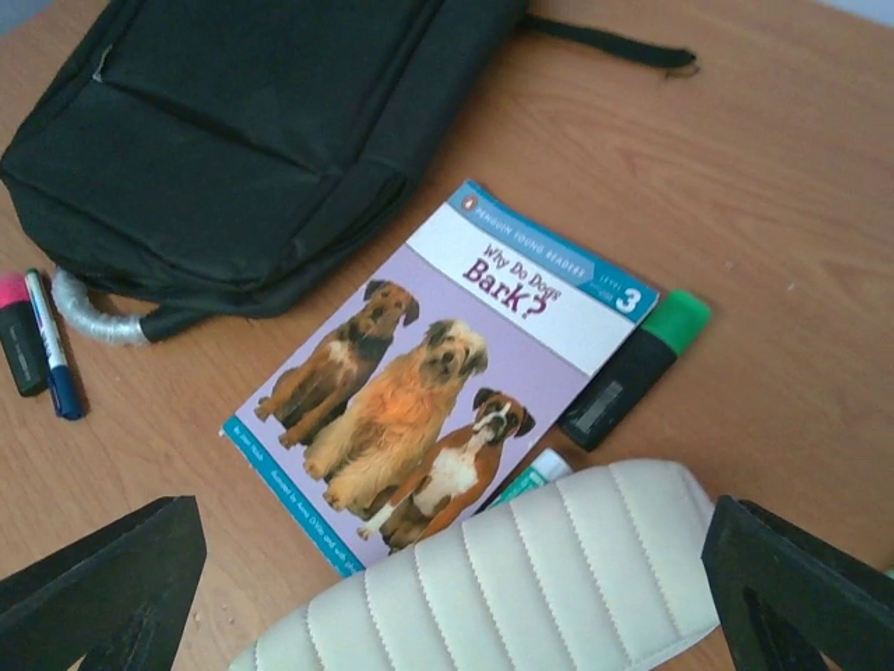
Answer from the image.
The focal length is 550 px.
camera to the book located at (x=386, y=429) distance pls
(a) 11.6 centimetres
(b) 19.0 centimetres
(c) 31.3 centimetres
c
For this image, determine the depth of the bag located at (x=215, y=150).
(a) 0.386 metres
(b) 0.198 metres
a
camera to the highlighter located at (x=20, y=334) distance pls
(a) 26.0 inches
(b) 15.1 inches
b
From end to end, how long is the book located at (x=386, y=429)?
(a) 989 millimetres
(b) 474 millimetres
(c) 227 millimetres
c
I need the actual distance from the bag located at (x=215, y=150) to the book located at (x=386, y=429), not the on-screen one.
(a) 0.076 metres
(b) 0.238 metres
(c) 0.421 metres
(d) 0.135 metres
b
